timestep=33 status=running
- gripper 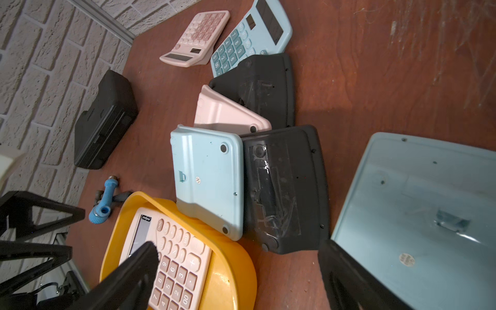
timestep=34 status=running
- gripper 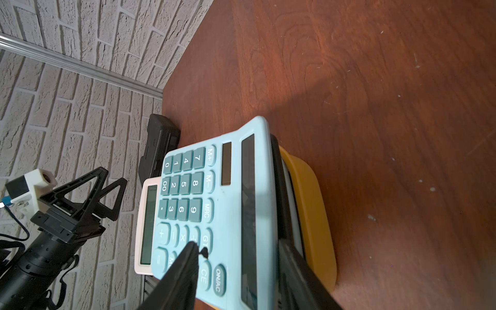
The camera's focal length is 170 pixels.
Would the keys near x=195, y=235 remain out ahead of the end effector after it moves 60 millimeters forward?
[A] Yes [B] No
[B] No
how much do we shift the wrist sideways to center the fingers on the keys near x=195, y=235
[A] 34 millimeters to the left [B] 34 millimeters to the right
[A] 34 millimeters to the left
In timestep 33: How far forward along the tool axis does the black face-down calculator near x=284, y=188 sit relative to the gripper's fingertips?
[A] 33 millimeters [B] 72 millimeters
[B] 72 millimeters
